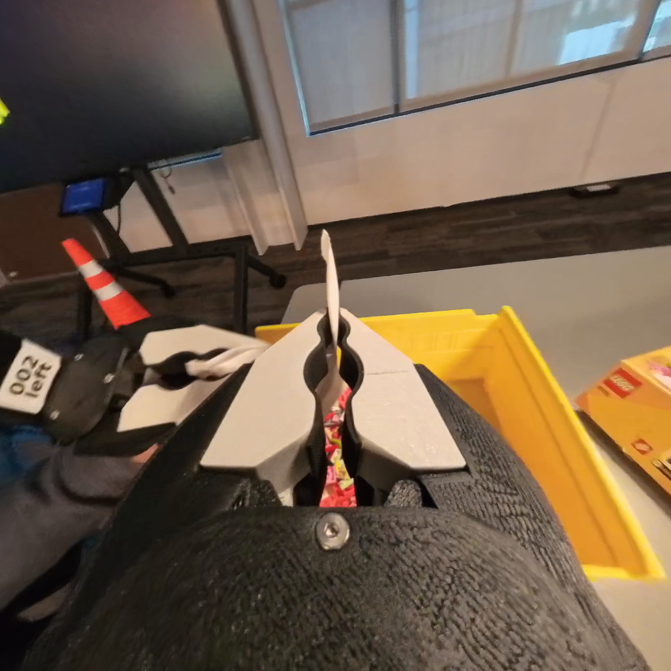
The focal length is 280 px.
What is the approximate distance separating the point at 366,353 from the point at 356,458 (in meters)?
0.038

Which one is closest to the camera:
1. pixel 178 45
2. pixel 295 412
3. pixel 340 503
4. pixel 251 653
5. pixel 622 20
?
pixel 251 653

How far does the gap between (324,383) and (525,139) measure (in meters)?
2.889

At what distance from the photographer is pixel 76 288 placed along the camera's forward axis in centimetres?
276.3

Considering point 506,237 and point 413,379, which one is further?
point 506,237

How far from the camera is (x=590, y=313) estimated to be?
0.389 m

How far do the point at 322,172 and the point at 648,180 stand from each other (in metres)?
2.571

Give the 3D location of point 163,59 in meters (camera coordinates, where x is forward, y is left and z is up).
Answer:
(0.939, 0.573, 0.920)

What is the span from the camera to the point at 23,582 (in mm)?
246

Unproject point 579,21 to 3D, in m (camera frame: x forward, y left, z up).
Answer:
(1.783, -1.548, 1.988)

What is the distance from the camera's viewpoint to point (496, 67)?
195.7 centimetres

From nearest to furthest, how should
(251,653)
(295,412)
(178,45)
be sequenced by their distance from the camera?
1. (251,653)
2. (295,412)
3. (178,45)

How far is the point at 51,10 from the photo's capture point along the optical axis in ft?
2.920

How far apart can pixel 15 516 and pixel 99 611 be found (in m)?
0.309

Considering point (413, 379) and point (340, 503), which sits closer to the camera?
point (413, 379)

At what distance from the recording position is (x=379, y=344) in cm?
10.6

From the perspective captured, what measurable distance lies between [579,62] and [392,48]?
1259mm

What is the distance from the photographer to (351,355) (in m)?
0.101

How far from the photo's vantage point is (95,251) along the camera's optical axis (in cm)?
300.4

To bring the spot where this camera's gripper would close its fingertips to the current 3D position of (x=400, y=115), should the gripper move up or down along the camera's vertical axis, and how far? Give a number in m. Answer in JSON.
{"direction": "up", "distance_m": 1.653}

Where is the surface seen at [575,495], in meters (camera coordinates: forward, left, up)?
(0.182, -0.155, -0.103)

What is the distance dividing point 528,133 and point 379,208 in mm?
1195

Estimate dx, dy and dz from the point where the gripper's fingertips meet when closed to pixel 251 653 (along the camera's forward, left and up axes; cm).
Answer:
(-11.5, 1.1, -5.6)

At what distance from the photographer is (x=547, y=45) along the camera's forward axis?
1.867 metres

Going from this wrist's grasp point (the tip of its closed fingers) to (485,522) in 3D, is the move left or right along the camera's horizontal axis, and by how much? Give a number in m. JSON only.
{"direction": "right", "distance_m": 0.029}

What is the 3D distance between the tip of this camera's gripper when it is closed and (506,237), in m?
2.286
